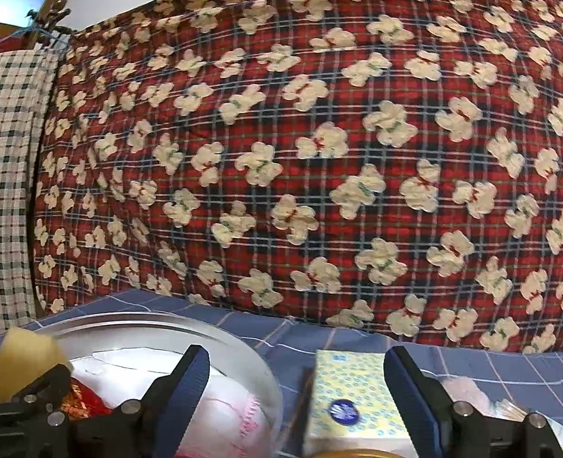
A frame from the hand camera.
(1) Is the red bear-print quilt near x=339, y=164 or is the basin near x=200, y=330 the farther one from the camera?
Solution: red bear-print quilt
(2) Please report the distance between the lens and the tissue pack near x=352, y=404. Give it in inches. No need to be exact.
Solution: 7
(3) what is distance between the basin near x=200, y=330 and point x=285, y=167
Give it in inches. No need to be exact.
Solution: 10
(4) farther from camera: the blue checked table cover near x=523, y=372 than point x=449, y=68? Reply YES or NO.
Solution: NO
